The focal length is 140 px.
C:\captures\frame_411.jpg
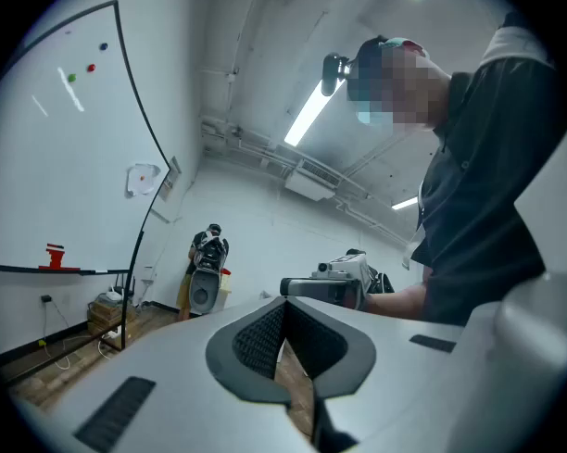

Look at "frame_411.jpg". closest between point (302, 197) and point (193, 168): point (193, 168)
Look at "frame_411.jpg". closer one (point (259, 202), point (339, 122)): point (339, 122)
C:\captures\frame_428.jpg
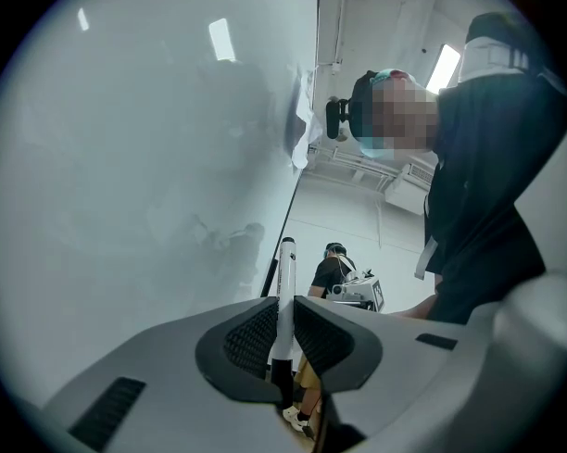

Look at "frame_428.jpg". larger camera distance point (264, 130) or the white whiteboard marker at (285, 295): point (264, 130)
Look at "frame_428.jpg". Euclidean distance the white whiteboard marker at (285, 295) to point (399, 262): 252 cm
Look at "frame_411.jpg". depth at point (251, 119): 181 cm
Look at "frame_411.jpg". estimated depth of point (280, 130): 197 cm
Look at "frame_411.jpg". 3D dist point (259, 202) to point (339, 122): 201 cm
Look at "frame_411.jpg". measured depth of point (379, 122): 147 cm
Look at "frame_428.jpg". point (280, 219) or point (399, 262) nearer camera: point (280, 219)
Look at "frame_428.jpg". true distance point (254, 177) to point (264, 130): 6 cm
